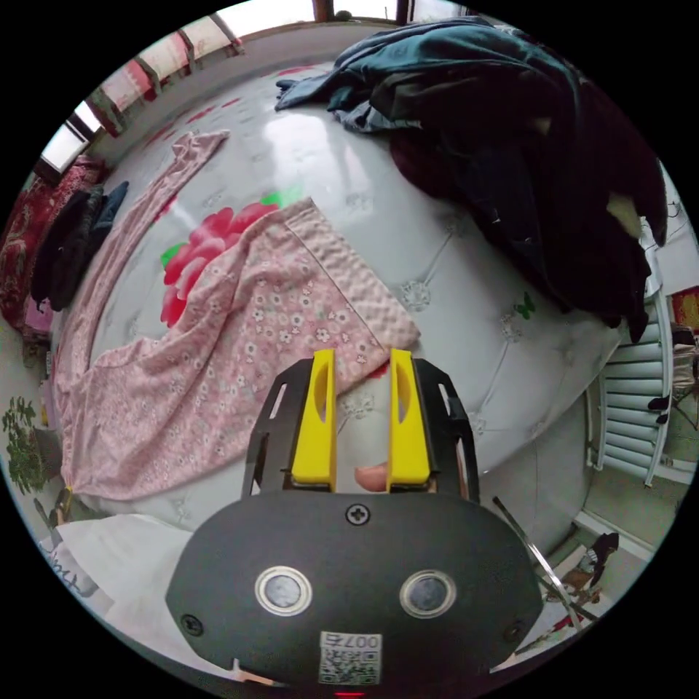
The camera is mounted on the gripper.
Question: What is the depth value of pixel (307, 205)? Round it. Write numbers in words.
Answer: Eight inches

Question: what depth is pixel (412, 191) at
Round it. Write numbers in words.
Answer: Eight inches

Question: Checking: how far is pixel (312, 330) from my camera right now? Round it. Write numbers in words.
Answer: Eight inches

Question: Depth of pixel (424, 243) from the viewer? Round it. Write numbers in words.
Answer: Eight inches

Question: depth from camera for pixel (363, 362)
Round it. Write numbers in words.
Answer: Eight inches

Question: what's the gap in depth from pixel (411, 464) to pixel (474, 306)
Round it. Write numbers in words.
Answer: Five inches

